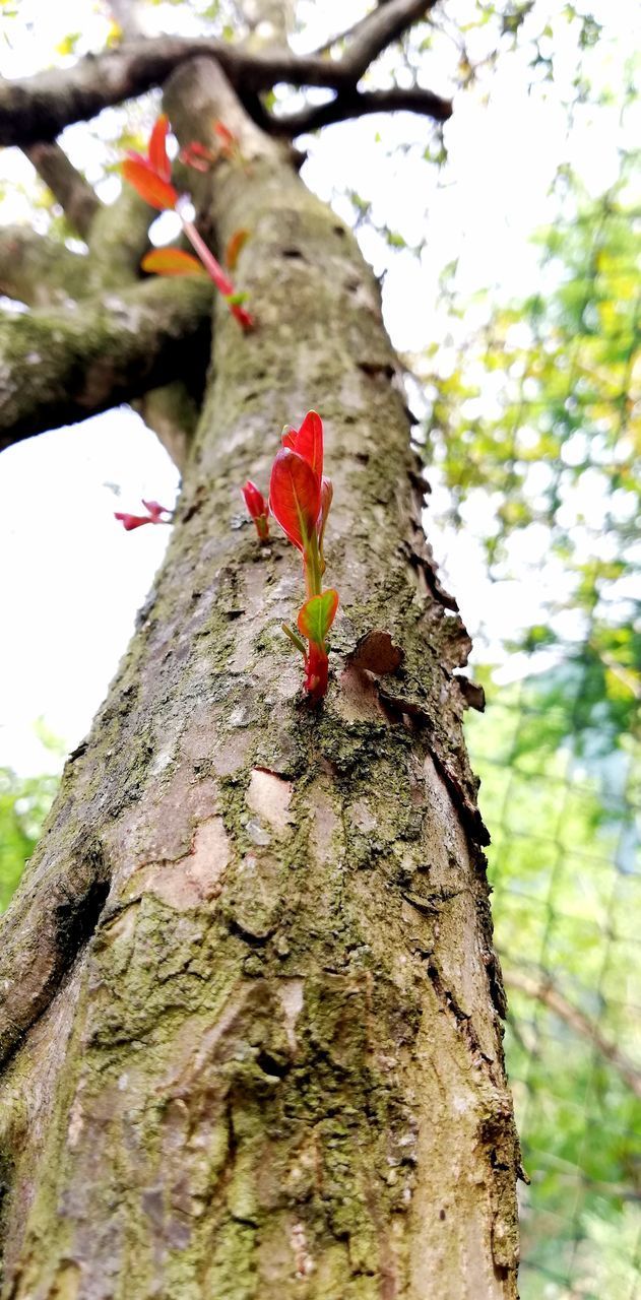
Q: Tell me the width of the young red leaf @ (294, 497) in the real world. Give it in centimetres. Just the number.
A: 0.9
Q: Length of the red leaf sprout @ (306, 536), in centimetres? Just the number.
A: 5.0
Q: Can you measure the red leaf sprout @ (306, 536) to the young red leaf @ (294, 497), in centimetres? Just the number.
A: 0.7
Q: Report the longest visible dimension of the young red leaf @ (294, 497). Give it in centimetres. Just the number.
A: 1.8
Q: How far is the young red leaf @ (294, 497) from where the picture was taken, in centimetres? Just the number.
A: 15.0
